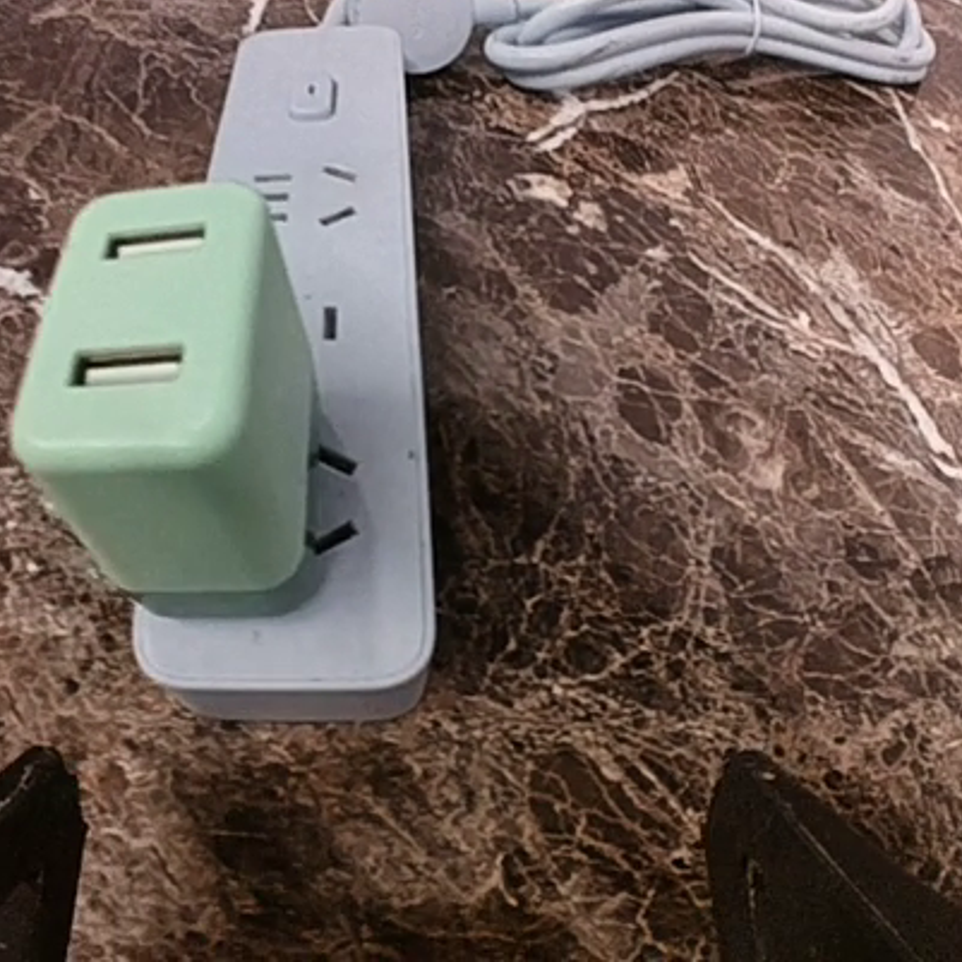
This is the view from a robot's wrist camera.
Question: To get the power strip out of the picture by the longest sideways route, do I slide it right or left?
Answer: Right

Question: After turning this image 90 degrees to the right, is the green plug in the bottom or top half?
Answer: Top

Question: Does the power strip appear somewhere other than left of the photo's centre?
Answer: No

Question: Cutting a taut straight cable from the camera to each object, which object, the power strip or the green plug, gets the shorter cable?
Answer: The green plug

